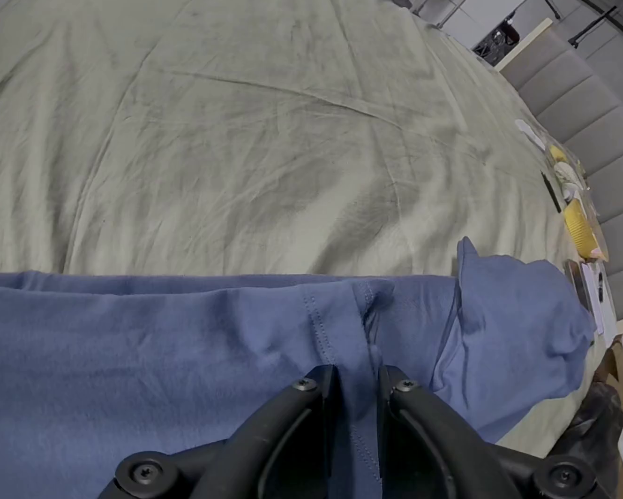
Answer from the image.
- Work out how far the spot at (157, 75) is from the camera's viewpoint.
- 6.3 inches
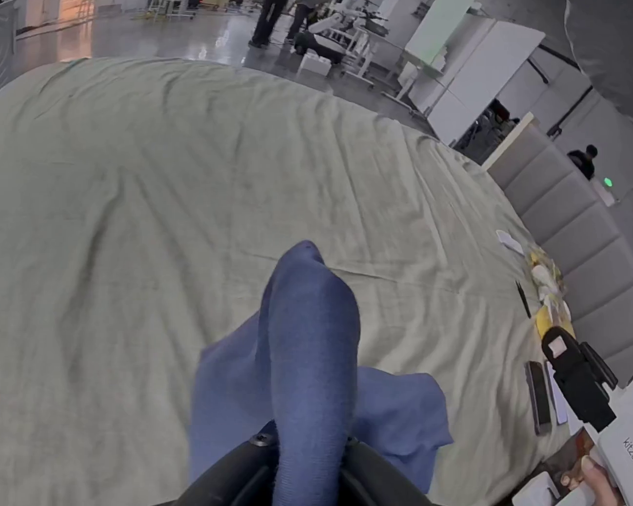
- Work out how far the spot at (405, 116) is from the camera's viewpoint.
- 128.6 inches
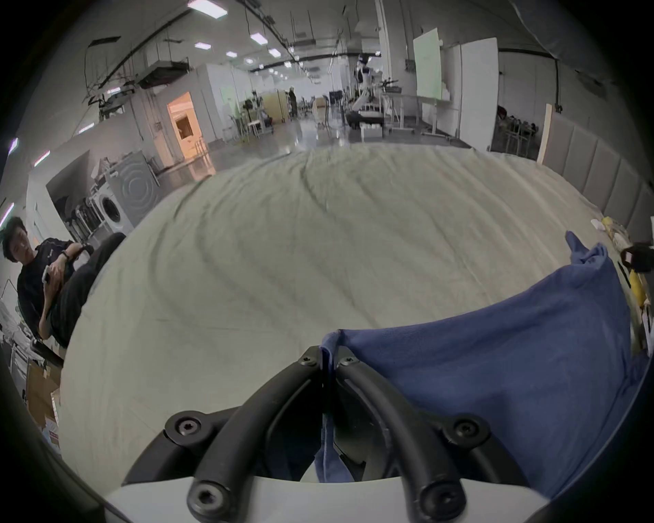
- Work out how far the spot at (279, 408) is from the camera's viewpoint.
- 2.2 inches
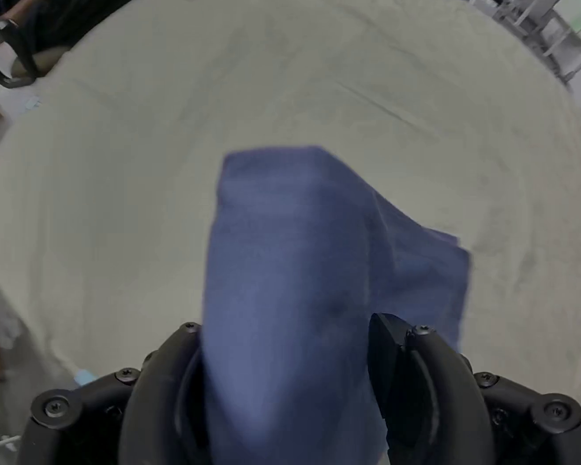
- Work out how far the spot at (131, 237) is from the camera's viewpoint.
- 8.7 inches
